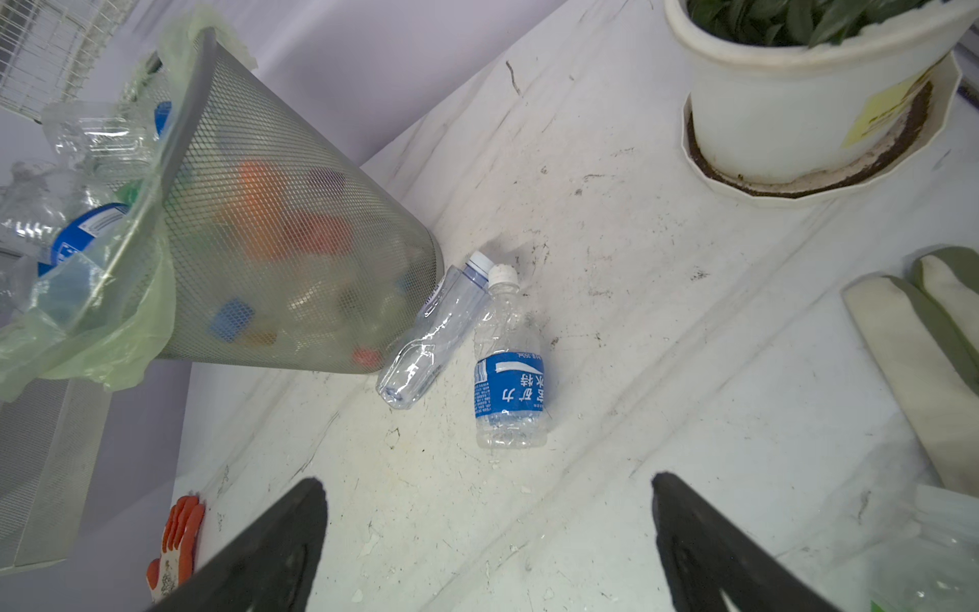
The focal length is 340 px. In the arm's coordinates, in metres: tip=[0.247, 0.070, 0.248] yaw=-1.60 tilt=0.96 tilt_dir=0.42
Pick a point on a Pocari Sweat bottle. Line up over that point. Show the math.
Pocari Sweat bottle: at (508, 396)
Going straight down, the gripper lands at: (631, 454)
Offset right in the picture ≈ -0.080 m
Offset up in the picture ≈ 0.043 m
Picture right, in the arm's axes = (cos(yaw), sin(yaw)) = (cos(-1.60), sin(-1.60)) = (-0.029, -1.000)
Picture up, in the arm's axes = (-sin(yaw), cos(yaw)) = (1.000, -0.029)
Move = offset right × picture right + offset up × picture up = -0.080 × (-0.029, -1.000) + 0.043 × (1.000, -0.029) = (0.045, 0.079) m
Goal = tip + move = (0.247, 0.070) + (0.045, 0.079) = (0.292, 0.149) m
Distance to move = √(0.045² + 0.079²) = 0.091 m
Lined up before moving (within 0.02 m)? 0.091 ≥ 0.02, so no
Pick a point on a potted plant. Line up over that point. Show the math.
Potted plant: at (810, 73)
Going straight down, the gripper lands at: (631, 454)
Offset right in the picture ≈ 0.134 m
Offset up in the picture ≈ 0.176 m
Picture right, in the arm's axes = (cos(yaw), sin(yaw)) = (cos(-1.60), sin(-1.60)) = (-0.029, -1.000)
Picture up, in the arm's axes = (-sin(yaw), cos(yaw)) = (1.000, -0.029)
Move = offset right × picture right + offset up × picture up = 0.134 × (-0.029, -1.000) + 0.176 × (1.000, -0.029) = (0.172, -0.139) m
Goal = tip + move = (0.247, 0.070) + (0.172, -0.139) = (0.419, -0.069) m
Distance to move = √(0.172² + (-0.139)²) = 0.221 m
Lined up before moving (within 0.02 m)? 0.221 ≥ 0.02, so no
